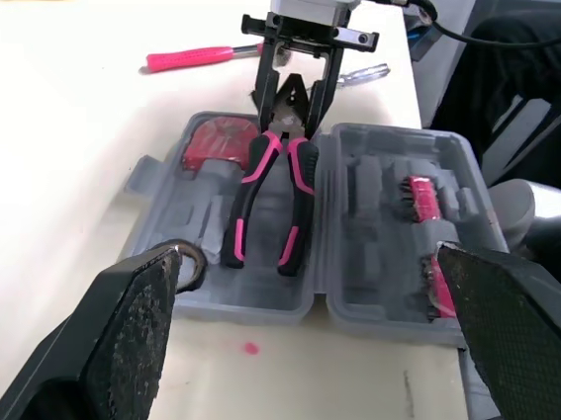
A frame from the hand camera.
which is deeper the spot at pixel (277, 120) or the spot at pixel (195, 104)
The spot at pixel (195, 104)
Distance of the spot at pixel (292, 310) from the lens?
About 22.8 cm
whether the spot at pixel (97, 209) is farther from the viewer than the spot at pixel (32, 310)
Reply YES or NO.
YES
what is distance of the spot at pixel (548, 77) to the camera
About 80.6 cm
